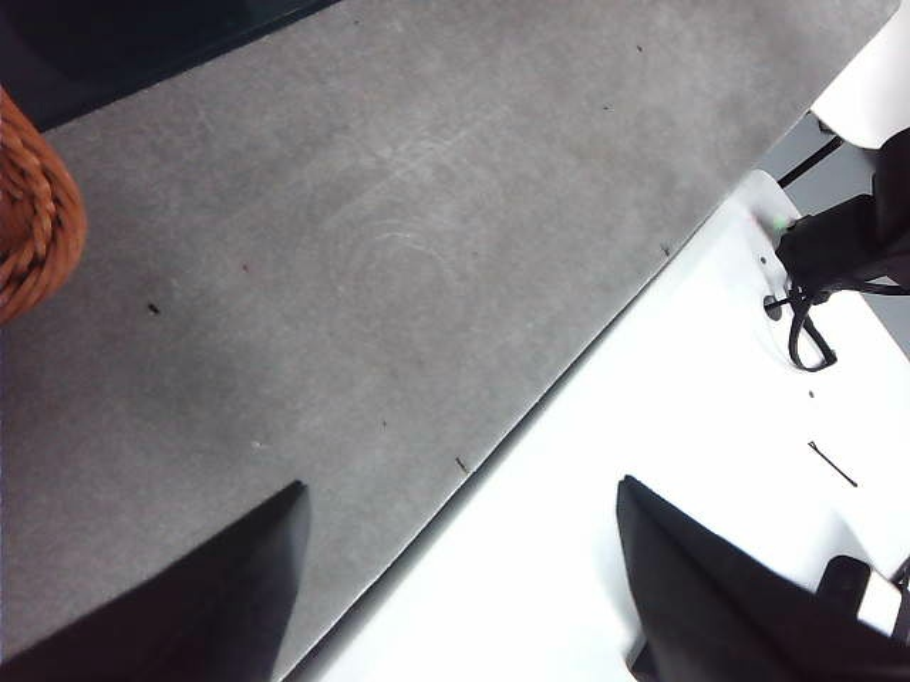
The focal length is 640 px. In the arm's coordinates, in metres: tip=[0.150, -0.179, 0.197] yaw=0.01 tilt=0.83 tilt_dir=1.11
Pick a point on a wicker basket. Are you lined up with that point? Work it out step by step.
Wicker basket: at (43, 212)
Spot straight below the gripper: (283, 545)
Error right in the image ≈ -0.098 m
Error up in the image ≈ 0.097 m
Image right, in the arm's axes = (cos(yaw), sin(yaw)) = (cos(0.01), sin(0.01)) = (1.000, 0.010)
Image up, in the arm's axes = (-sin(yaw), cos(yaw)) = (-0.010, 1.000)
Move = error right * image right + error up * image up = -0.098 * (1.000, 0.010) + 0.097 * (-0.010, 1.000) = (-0.099, 0.096) m
Goal = tip + move = (0.150, -0.179) + (-0.099, 0.096) = (0.051, -0.083) m
Length of the move = sqrt((-0.099)^2 + 0.096^2) = 0.138 m
Lined up (within 0.02 m)? 0.138 >= 0.02, so no
